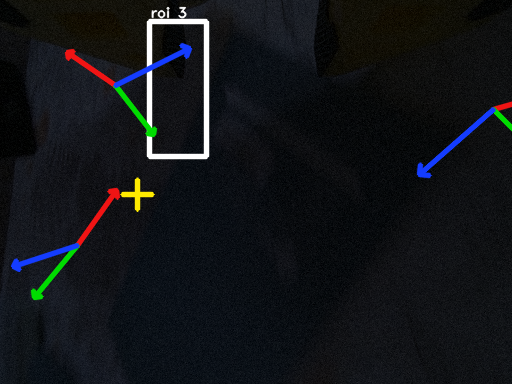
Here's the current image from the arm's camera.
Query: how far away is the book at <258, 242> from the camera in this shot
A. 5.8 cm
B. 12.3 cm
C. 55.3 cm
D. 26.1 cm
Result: B
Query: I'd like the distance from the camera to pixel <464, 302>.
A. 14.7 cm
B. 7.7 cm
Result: B
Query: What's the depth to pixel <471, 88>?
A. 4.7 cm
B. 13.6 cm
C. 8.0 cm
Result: C
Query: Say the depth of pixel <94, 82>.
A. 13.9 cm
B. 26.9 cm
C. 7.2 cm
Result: B
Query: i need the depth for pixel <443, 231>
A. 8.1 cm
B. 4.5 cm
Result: A
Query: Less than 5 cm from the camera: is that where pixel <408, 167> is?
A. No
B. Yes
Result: A
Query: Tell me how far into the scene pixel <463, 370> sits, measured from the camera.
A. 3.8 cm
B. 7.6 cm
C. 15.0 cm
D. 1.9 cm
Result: B
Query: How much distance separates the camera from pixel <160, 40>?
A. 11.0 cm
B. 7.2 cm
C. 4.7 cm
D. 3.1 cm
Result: B
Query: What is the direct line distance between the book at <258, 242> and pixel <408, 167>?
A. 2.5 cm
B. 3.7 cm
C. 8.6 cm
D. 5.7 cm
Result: D
